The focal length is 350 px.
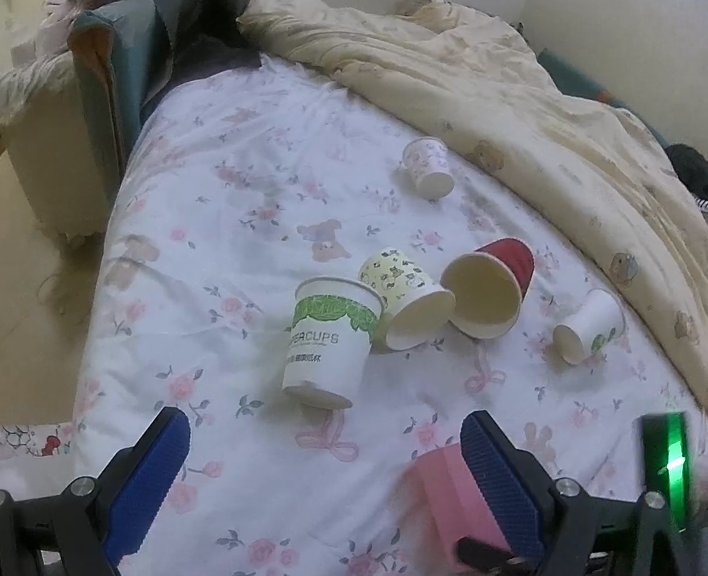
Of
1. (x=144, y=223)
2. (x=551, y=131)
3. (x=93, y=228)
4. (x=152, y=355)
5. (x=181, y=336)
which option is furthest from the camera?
(x=93, y=228)

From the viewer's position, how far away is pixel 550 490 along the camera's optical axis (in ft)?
0.222

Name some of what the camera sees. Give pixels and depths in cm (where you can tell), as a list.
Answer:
- green band (330, 310)
- pink cup (448, 486): 21.0 cm
- small white cup (588, 326): 33.1 cm
- red cup (491, 292): 31.7 cm
- beige quilt (522, 113): 70.2 cm
- yellow patterned cup (405, 297): 27.5 cm

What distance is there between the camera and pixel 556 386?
0.335 metres

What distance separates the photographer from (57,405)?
568 millimetres

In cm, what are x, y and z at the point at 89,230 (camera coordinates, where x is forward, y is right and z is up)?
(75.6, -71.0, 17.3)

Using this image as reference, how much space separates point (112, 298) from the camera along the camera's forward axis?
25.6cm

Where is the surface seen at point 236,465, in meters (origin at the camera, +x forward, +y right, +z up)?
(0.211, -0.080, -0.121)

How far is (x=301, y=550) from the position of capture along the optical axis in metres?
0.184

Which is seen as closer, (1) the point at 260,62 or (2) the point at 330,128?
(2) the point at 330,128

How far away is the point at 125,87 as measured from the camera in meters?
0.347

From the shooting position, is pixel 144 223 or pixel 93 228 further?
pixel 93 228

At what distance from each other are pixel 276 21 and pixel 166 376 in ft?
3.040

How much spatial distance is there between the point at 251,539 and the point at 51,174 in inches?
33.98

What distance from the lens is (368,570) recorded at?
18.7 centimetres

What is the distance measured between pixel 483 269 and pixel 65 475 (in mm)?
655

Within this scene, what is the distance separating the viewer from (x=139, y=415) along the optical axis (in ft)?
0.679

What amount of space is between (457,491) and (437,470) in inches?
1.00
